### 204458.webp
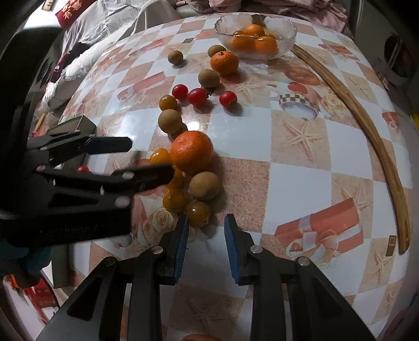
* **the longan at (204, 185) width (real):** 26 mm
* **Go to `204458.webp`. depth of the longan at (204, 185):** 122 mm
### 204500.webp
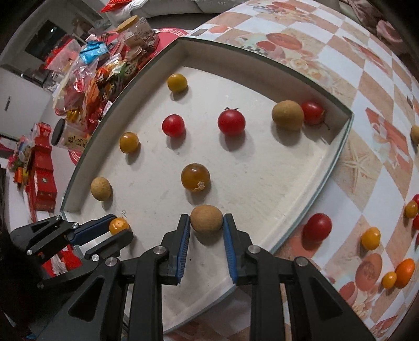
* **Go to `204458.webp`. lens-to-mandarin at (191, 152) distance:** 122 mm
